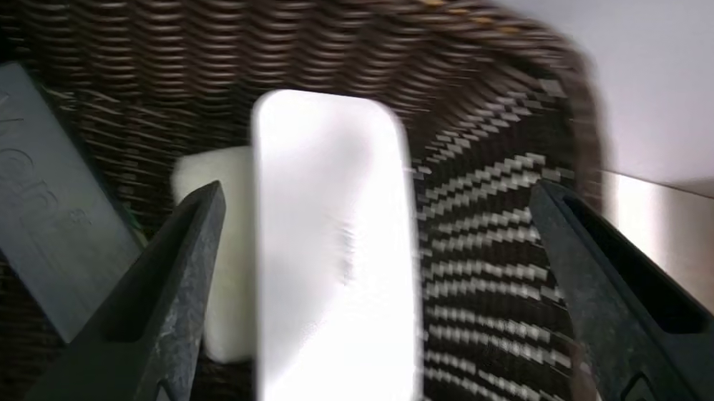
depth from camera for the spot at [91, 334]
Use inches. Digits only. 2.8
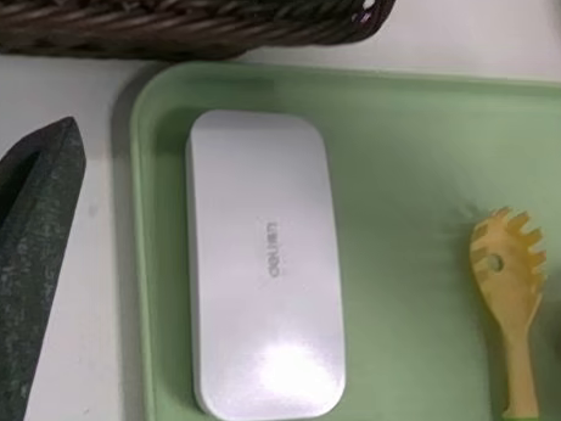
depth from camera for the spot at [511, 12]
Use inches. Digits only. 18.1
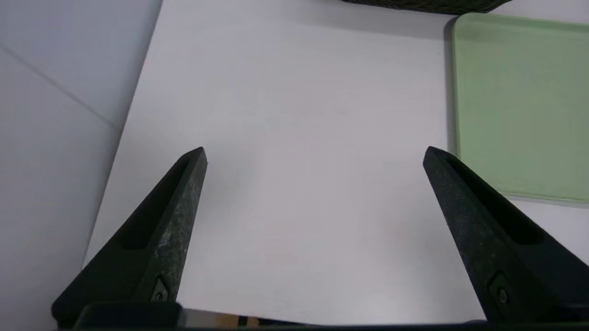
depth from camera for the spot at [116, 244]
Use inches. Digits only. 2.9
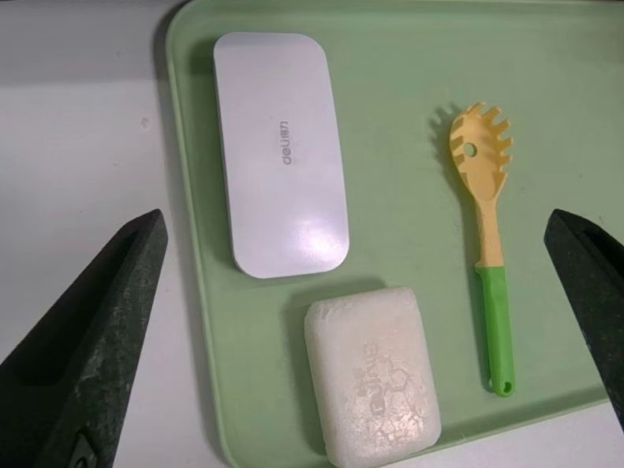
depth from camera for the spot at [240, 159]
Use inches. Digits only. 9.9
